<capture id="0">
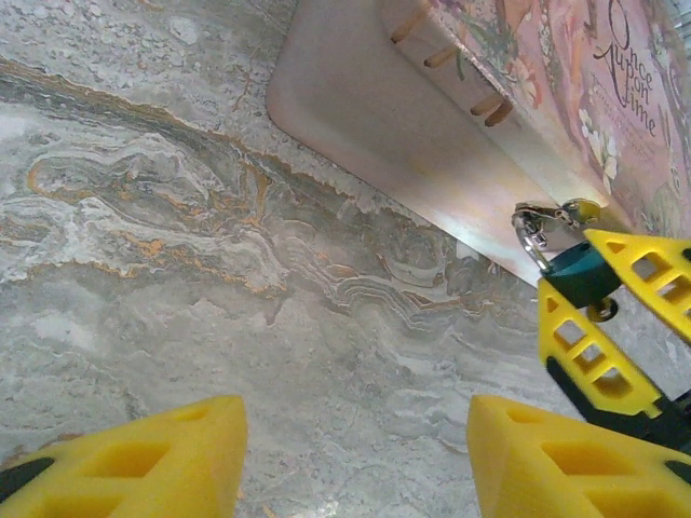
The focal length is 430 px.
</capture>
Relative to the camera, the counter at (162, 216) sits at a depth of 147 mm.
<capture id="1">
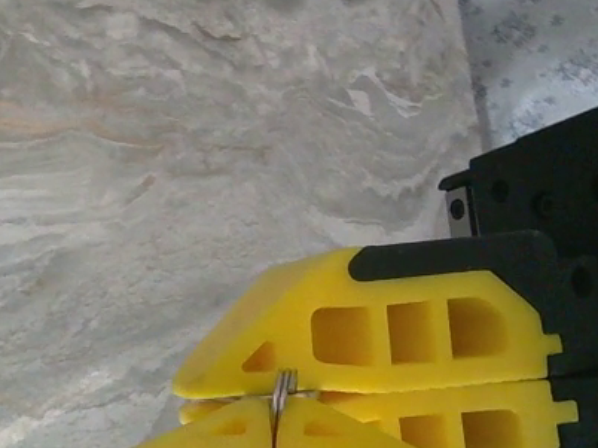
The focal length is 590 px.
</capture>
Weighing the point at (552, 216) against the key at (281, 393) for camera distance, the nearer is the key at (281, 393).
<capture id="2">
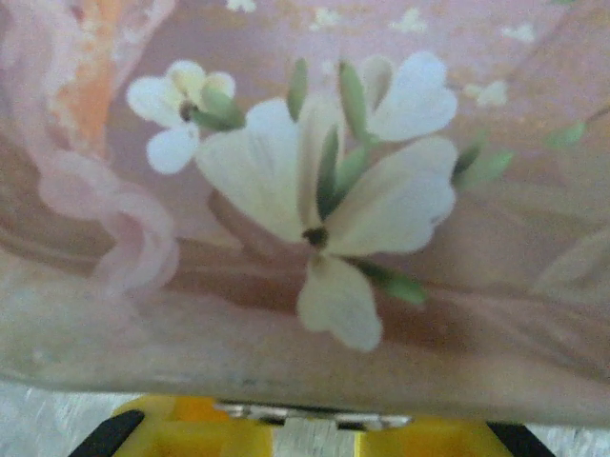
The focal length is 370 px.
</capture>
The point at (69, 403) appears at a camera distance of 115 mm.
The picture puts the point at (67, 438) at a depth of 113 mm.
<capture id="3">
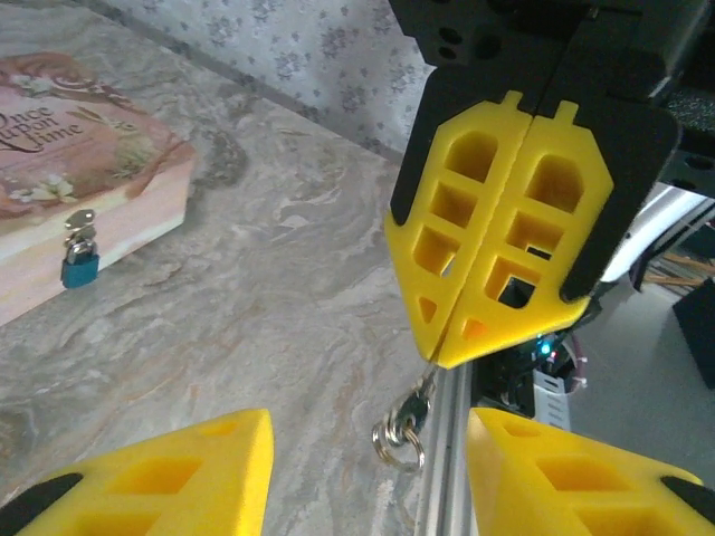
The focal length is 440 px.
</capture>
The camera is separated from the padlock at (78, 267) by 329 mm.
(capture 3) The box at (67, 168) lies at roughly 323 mm from the camera.
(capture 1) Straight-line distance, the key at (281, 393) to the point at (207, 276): 282 mm.
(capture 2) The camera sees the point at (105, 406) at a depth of 115 mm.
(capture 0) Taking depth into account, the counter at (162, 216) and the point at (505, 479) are 130 mm apart.
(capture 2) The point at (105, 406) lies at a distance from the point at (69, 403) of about 11 mm.
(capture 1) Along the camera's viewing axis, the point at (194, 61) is 360 mm out.
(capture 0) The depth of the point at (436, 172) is 180 mm.
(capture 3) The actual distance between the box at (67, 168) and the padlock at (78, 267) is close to 74 mm.
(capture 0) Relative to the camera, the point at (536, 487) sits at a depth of 61 mm.
